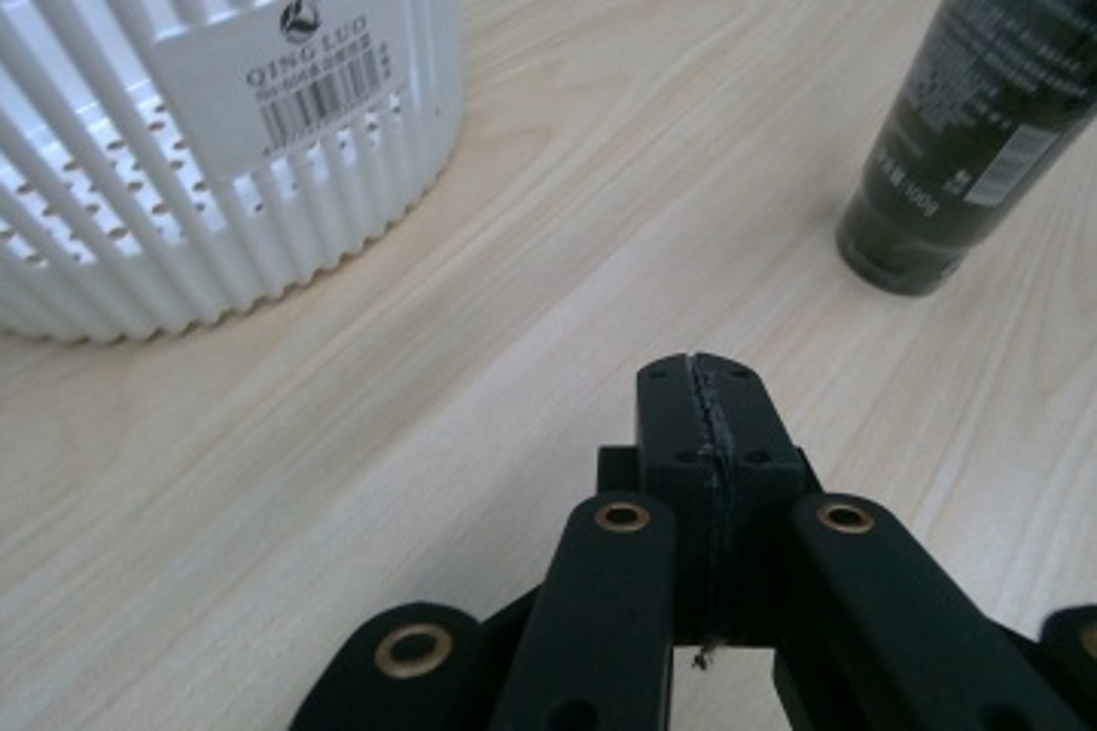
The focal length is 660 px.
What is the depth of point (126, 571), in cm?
13.2
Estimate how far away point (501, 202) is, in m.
0.196
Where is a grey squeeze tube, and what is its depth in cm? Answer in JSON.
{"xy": [1025, 62], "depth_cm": 13.1}
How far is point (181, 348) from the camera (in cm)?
15.9
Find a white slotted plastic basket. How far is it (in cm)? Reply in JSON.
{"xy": [223, 132], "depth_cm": 12.2}
